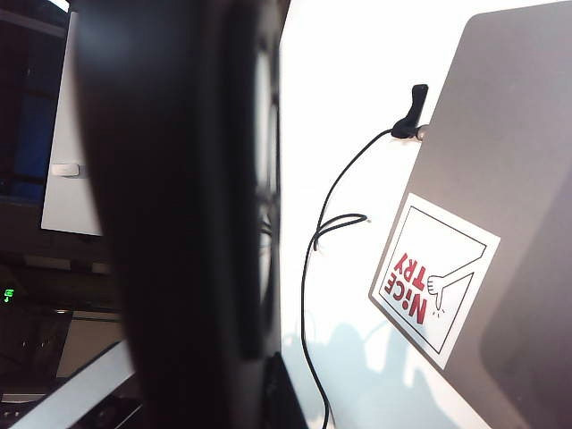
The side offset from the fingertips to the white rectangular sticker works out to 11 cm right.
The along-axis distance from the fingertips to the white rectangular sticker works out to 16 cm.
